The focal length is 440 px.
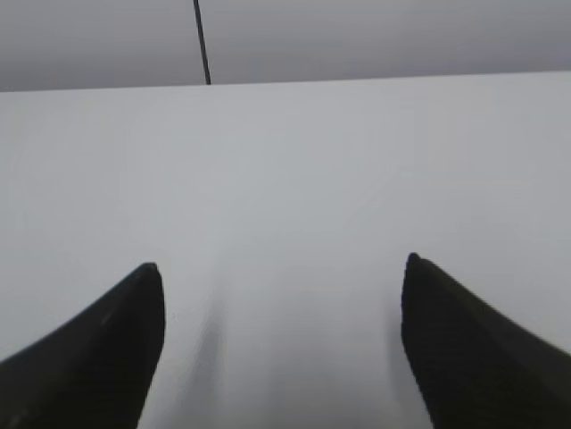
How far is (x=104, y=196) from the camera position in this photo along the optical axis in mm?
255

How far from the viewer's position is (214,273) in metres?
0.205

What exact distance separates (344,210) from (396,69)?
0.782 ft

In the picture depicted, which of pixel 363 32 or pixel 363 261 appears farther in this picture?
pixel 363 32

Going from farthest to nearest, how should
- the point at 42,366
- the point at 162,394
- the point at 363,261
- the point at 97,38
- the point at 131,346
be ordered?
the point at 97,38 → the point at 363,261 → the point at 162,394 → the point at 131,346 → the point at 42,366

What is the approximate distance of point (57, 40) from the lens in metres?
0.384

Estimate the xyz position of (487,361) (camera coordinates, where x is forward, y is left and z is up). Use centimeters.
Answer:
(8.0, -3.6, -2.9)

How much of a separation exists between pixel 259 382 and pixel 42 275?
0.390ft

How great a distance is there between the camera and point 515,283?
194 mm

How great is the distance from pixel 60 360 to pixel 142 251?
149 mm

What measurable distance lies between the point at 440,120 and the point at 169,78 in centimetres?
24.9

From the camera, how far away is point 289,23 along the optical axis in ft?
1.274

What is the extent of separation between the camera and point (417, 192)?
24.8 centimetres

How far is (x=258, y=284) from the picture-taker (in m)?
0.199

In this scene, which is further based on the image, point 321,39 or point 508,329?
point 321,39

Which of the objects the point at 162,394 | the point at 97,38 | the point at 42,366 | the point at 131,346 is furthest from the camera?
the point at 97,38

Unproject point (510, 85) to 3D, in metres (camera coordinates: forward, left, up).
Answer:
(0.353, -0.178, 0.090)

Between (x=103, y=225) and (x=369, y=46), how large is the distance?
289mm

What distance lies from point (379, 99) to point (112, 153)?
198 millimetres

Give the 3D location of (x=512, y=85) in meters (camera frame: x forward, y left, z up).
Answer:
(0.353, -0.180, 0.090)

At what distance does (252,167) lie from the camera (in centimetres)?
27.3

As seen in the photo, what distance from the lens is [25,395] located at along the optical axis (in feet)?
0.212

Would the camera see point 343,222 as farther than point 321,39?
No
